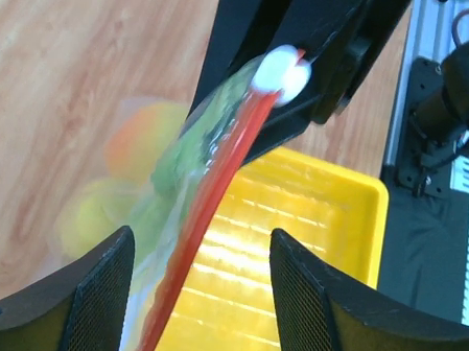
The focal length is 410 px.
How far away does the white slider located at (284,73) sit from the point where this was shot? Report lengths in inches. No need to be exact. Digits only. 5
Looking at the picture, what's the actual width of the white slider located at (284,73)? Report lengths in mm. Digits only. 15
